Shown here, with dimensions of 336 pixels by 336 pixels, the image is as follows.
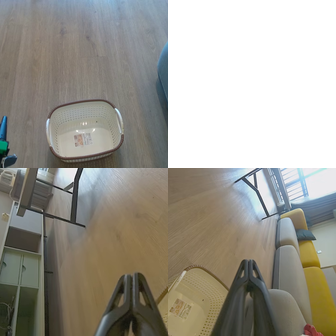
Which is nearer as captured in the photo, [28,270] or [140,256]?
[140,256]

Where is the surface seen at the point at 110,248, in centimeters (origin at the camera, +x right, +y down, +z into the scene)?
(16.8, -2.0, 128.4)

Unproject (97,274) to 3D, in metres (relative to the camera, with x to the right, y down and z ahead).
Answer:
(0.089, 0.148, 1.371)

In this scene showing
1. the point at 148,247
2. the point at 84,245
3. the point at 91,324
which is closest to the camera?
the point at 148,247

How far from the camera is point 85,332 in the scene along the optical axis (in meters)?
1.29

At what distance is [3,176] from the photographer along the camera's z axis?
344.1 cm

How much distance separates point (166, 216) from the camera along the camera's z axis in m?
0.82

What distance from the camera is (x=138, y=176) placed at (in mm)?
1180

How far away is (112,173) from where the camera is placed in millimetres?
1665

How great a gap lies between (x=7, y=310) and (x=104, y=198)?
1136 millimetres

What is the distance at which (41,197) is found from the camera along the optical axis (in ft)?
11.57

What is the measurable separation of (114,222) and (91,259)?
1.167 feet

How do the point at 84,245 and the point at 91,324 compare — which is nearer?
the point at 91,324

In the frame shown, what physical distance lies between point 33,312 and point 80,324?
0.57 metres

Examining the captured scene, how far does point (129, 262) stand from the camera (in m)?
1.01

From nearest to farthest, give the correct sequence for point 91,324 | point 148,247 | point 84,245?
point 148,247 < point 91,324 < point 84,245

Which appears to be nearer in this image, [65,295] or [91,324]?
[91,324]

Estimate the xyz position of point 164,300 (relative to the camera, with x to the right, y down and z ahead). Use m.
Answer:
(0.195, 0.119, 0.473)

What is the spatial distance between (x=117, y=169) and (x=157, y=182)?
0.69 metres

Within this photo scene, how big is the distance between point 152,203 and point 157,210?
7.2cm

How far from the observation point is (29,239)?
91.33 inches

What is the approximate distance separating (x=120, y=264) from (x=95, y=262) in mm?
396

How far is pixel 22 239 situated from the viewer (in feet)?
7.59
